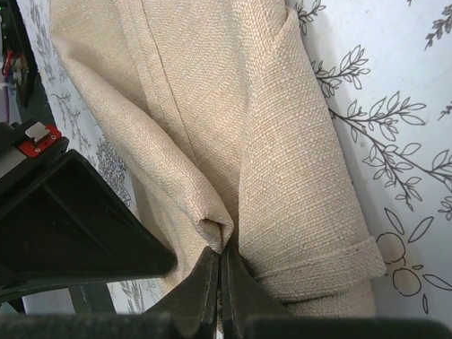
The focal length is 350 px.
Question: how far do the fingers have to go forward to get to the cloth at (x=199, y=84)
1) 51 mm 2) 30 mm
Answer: 1

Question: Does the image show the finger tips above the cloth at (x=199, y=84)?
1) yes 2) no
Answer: 2

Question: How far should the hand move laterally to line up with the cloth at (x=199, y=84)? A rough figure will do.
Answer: left: 9 mm

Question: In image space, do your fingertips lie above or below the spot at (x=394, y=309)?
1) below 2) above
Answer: 2

